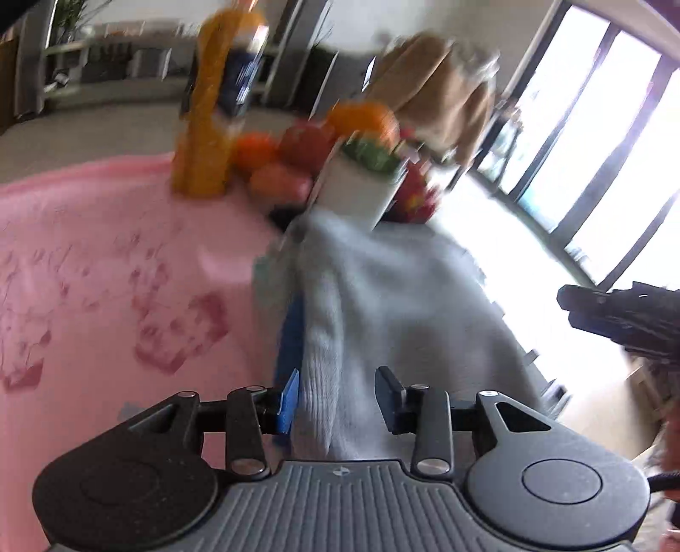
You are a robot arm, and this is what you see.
> Depth comparison between the white box at 361,187 and the point at 489,148: which is farther? Reply in plain English.
The point at 489,148 sits farther back.
> Work out whether the point at 515,239 or the pink cloth at 105,275 is the more distant one. Reply in plain English.
Farther: the point at 515,239
> Compared with the point at 555,363, is the orange juice bottle at 209,126 closer to the camera? Return a boolean.
true
> How far does the camera sit from the point at 217,289? [cm] Reply in plain English.
Its depth is about 29.0 cm.
> What distance is the point at 179,58 from the camera at? [cm] Reply in plain English.
142.5 cm, roughly.
> How much further from the lens than the point at 142,534 is the point at 83,184? [cm] Reply in plain English.
The gap is 27.8 cm.
